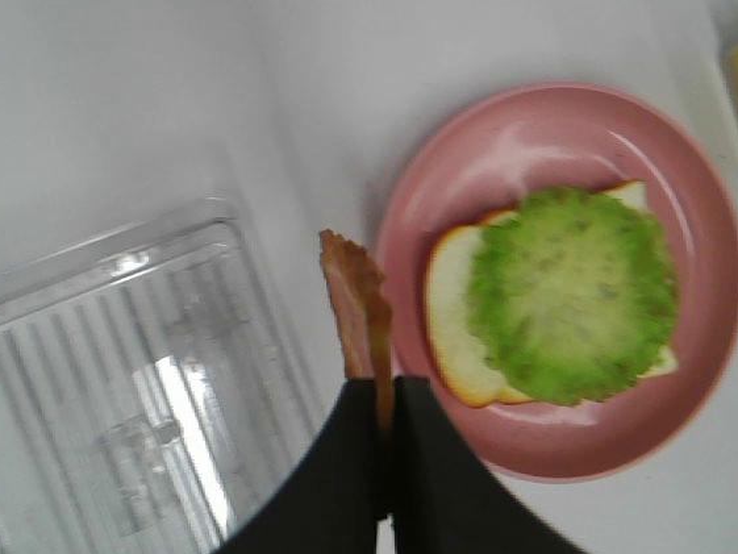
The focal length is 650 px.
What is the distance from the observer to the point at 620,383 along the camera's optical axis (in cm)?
34.0

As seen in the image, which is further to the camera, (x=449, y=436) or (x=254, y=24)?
(x=254, y=24)

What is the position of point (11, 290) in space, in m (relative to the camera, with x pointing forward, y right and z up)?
(0.314, -0.169, -0.006)

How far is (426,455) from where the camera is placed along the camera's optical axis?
8.9 cm

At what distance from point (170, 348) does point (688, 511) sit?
0.307 meters

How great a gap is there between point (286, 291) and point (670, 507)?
0.255 metres

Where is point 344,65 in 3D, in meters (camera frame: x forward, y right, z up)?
(0.345, -0.013, 0.114)

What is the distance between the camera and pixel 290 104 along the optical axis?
340mm

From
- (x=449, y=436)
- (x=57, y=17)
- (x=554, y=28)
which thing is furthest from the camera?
(x=554, y=28)

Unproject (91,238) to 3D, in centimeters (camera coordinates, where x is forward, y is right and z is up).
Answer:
(32.1, -13.5, 1.9)

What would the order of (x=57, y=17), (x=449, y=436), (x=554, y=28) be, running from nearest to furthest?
(x=449, y=436) < (x=57, y=17) < (x=554, y=28)

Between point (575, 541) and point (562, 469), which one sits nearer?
point (562, 469)

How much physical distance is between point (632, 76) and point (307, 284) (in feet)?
0.742

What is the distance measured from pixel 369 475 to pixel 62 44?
1.012 feet

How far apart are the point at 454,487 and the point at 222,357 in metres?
0.266

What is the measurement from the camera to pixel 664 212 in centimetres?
37.1

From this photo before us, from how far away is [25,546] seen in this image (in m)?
0.315

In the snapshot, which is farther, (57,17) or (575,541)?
(575,541)

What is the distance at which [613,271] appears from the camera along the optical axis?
0.343m

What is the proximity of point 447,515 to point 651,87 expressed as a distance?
370 millimetres

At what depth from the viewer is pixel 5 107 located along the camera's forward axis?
314 millimetres

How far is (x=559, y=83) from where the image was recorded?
33.7 centimetres

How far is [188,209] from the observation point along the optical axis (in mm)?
330
